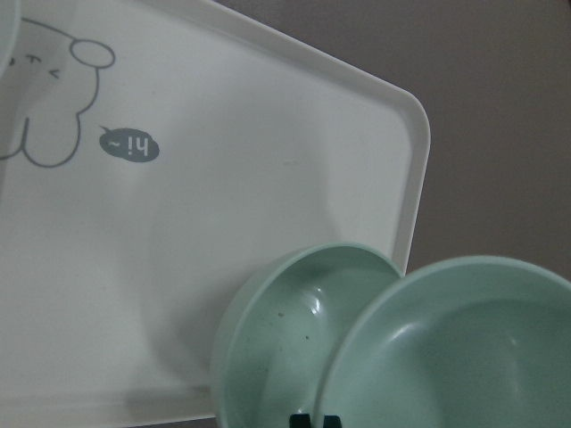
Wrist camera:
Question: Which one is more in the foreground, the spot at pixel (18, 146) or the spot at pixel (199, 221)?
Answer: The spot at pixel (18, 146) is the nearer one.

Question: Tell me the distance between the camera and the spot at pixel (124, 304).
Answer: I'd estimate 214 mm.

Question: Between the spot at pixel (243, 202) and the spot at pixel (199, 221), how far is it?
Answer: That's roughly 28 mm.

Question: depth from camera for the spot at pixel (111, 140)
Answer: It's about 202 mm away.

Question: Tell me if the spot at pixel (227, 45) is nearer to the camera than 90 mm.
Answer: Nope.

